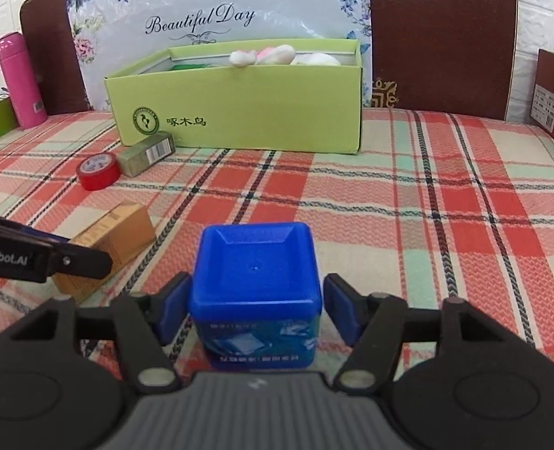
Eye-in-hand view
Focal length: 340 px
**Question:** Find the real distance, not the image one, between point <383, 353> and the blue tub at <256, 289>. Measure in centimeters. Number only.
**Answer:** 6

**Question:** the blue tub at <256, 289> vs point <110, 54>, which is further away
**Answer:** point <110, 54>

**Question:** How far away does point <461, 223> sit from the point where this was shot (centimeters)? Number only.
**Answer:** 24

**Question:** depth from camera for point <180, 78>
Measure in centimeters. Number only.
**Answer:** 30

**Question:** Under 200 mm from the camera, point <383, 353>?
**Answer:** Yes

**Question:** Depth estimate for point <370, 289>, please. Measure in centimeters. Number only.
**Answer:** 20

